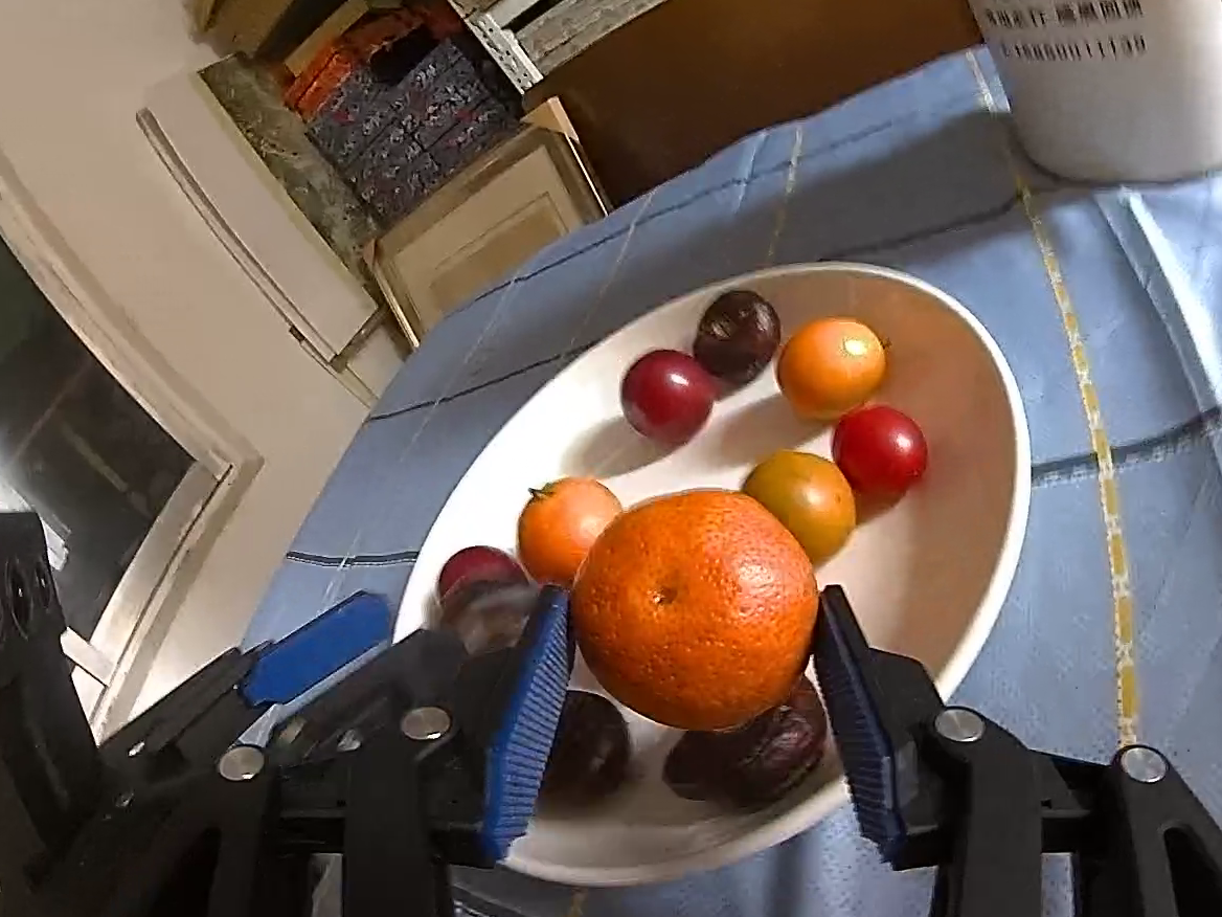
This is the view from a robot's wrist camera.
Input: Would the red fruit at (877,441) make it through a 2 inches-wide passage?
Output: Yes.
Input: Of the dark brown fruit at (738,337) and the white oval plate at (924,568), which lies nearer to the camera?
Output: The white oval plate.
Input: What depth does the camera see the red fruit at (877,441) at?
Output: About 19.1 centimeters.
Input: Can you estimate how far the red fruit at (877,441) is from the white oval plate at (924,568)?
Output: About 4.1 centimeters.
